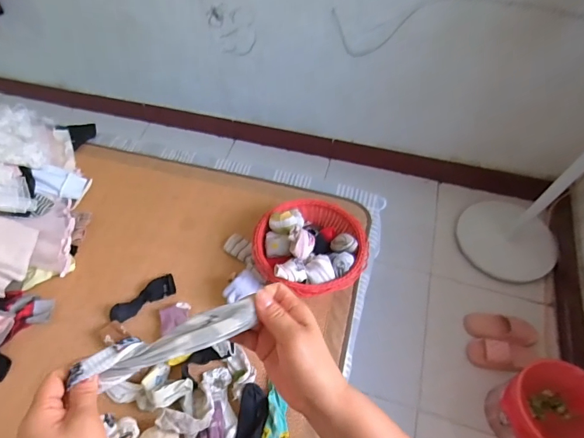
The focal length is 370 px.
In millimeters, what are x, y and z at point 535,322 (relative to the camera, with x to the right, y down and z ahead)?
(861, 371, 1422)

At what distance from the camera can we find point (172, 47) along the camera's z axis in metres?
1.58

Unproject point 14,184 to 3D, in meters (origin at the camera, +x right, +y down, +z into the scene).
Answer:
(-0.806, -0.099, 1.004)

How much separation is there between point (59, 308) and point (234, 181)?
0.61 metres

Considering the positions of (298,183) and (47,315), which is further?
(298,183)

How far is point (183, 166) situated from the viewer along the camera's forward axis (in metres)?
1.21

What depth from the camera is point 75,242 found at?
1.00 m

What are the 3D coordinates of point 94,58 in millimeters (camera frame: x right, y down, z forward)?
(-941, -762, 1683)

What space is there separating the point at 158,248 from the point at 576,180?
149.4cm

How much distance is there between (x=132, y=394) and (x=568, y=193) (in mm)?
1670

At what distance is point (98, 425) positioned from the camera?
30.1 cm

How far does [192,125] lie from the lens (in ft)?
6.44

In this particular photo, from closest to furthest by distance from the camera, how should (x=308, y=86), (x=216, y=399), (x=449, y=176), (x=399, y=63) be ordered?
(x=216, y=399)
(x=399, y=63)
(x=308, y=86)
(x=449, y=176)

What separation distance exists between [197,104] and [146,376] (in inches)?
53.97

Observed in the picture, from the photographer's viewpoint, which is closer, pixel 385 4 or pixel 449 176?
pixel 385 4

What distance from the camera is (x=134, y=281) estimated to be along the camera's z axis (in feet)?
3.21

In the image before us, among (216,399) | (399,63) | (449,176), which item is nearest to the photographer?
(216,399)

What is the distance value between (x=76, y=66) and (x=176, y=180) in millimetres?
1100

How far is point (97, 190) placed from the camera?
111.9cm

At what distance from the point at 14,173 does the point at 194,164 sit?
0.53 m

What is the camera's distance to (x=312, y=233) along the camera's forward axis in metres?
0.98

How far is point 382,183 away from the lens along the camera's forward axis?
1771 millimetres
